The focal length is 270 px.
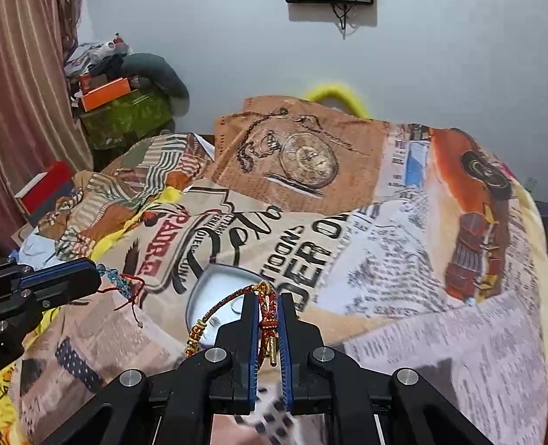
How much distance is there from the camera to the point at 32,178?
1130 millimetres

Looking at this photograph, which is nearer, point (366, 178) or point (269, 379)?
point (269, 379)

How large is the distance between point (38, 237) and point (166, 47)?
4.376ft

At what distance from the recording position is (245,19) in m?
1.103

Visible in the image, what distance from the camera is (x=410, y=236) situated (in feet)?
1.152

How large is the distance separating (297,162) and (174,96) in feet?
4.432

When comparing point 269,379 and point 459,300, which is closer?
point 269,379

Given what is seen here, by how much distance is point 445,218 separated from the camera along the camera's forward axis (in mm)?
392

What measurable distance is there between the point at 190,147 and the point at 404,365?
3.181ft

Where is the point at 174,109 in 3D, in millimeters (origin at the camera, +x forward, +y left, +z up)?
(1635, 661, 768)

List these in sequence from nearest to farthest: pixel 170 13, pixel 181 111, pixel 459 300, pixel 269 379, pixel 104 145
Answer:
pixel 269 379, pixel 459 300, pixel 170 13, pixel 104 145, pixel 181 111

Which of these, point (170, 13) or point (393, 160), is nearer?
point (393, 160)

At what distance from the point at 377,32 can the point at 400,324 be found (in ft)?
4.130

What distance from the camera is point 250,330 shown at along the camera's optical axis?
89 millimetres

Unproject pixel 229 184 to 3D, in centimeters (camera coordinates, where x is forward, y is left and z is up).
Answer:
(55.1, 9.1, 7.8)

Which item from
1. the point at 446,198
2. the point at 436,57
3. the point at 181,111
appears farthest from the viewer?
the point at 181,111

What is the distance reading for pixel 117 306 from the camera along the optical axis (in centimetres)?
29.5

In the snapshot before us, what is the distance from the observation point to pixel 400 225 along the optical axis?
1.198 ft

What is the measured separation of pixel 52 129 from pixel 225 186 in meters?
1.515

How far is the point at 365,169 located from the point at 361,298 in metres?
0.374

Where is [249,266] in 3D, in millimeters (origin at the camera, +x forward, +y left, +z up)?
(334, 30, -54)

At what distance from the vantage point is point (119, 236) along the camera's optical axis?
1.413 feet

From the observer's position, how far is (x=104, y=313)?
0.953 ft
